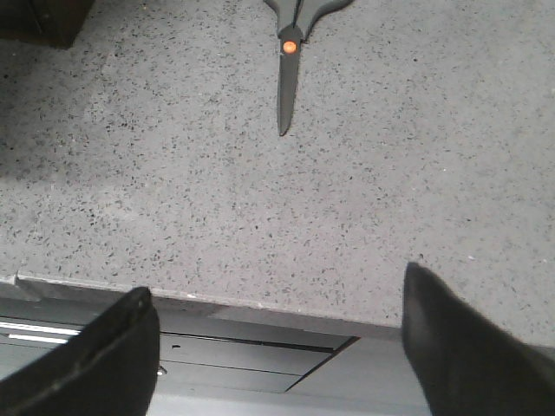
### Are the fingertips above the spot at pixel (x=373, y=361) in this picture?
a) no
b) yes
b) yes

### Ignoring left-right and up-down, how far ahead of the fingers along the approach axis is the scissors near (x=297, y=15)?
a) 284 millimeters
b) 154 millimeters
a) 284 millimeters

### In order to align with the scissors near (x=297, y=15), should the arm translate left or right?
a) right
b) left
a) right

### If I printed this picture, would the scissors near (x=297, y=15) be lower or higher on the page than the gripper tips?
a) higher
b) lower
a) higher

